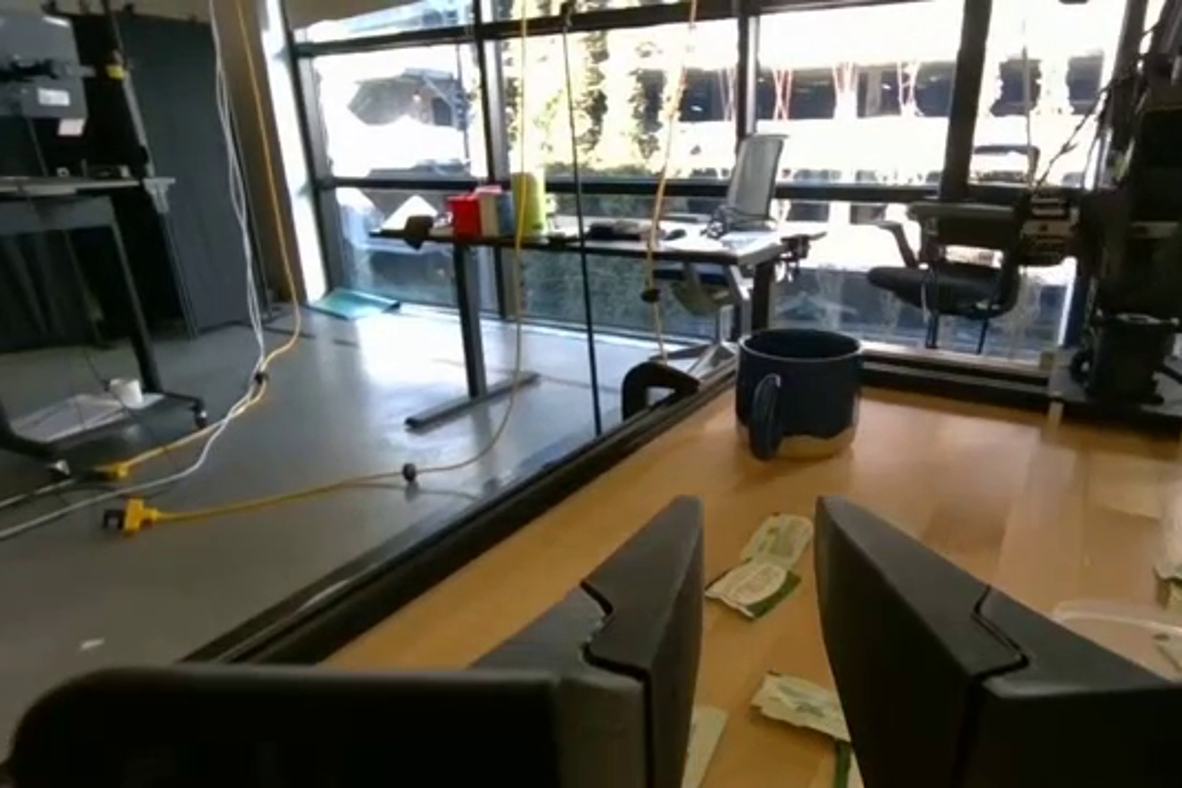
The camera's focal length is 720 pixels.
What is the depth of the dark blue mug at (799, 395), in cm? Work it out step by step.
Physical span ≈ 10.0 cm
Opposite edges: (736, 395), (858, 395)
Span in the image = 858 − 736 = 122 px
Distance = focal length × physical span / span in the image = 720 × 10.0 / 122 = 59.0 cm
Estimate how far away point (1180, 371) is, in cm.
67.1
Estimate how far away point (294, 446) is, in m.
2.822
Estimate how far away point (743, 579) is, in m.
0.426
